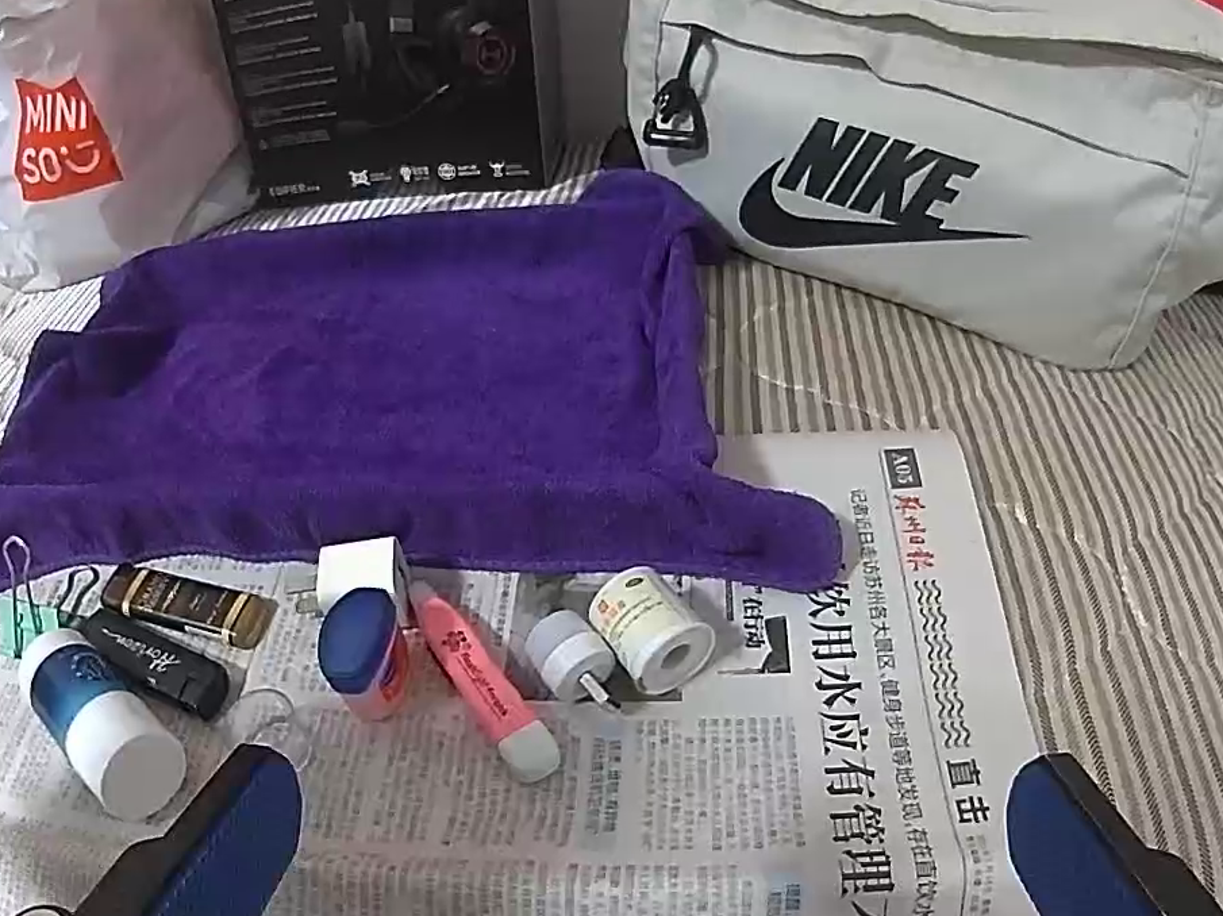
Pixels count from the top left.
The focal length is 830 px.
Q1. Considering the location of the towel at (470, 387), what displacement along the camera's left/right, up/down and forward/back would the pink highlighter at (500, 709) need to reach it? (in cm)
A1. Left by 3.5 cm, up by 11.9 cm, forward by 11.5 cm.

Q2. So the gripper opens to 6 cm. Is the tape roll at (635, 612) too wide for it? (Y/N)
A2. N.

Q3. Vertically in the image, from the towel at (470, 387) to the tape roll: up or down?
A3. Down.

